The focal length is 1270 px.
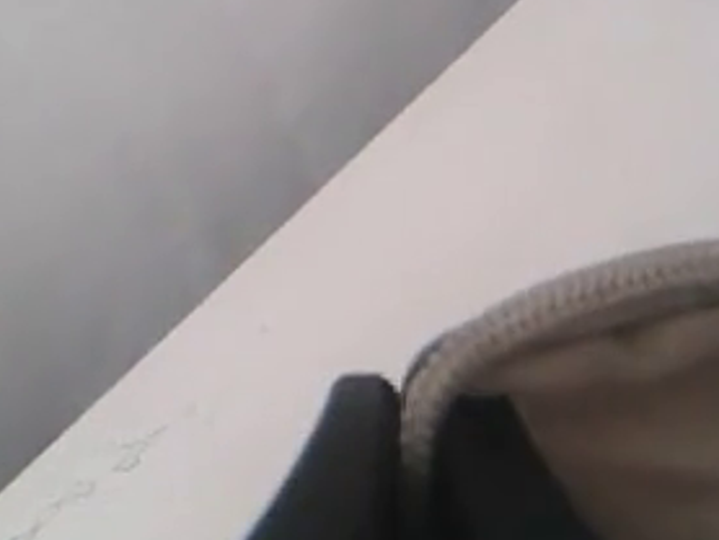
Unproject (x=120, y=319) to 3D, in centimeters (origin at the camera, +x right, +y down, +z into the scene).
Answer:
(-10.7, 2.1, 57.9)

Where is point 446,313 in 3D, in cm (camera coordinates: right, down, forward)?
(3.5, 1.8, 52.2)

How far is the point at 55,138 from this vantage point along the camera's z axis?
1.695 feet

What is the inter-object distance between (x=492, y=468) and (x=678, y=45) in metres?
0.55

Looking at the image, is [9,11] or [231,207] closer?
[9,11]

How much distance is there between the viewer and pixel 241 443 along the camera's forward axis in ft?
1.65

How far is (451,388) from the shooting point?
4.45 inches

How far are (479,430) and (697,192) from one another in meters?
0.44

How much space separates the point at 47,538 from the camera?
0.50 m

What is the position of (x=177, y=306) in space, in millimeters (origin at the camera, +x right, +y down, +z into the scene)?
(-85, 16, 600)

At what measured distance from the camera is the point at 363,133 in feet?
2.13

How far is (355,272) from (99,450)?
5.06 inches

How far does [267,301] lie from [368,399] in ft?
1.49

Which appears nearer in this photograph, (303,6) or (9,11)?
(9,11)

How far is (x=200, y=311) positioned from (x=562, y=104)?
196mm

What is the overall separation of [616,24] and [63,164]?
0.29 meters

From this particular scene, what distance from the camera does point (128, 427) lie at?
0.53m

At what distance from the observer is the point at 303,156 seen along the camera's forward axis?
24.62 inches

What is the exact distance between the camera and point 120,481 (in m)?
0.51

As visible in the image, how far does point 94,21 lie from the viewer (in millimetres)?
509
